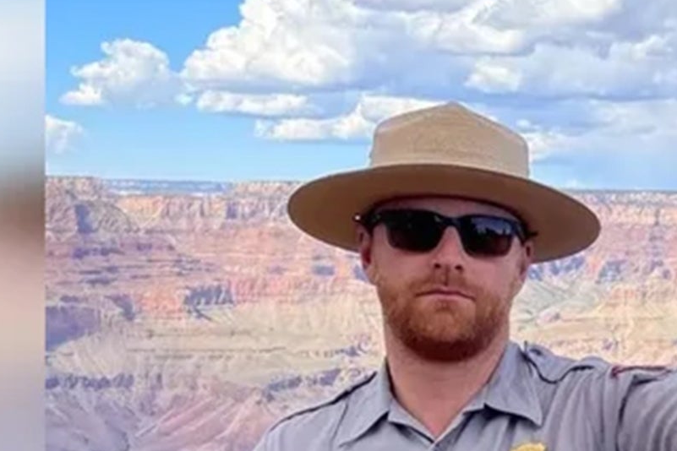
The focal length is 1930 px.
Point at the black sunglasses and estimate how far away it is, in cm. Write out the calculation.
Position in the image: (435, 225)
Edge pixels: (359, 220), (532, 236)
Apparent span = sqrt((532 - 359)**2 + (236 - 220)**2) = 174 px
Physical span ~ 16.4 cm
Depth = focal length * physical span / apparent span = 1930 * 16.4 / 174 = 181.9 cm
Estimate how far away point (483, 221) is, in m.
1.821
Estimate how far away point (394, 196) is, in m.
1.851
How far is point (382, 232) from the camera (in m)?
1.844
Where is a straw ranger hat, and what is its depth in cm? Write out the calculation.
Position in the image: (445, 171)
Edge pixels: (298, 187), (597, 220)
Apparent span = sqrt((597 - 298)**2 + (220 - 187)**2) = 301 px
Physical span ~ 28.6 cm
Depth = focal length * physical span / apparent span = 1930 * 28.6 / 301 = 183.4 cm
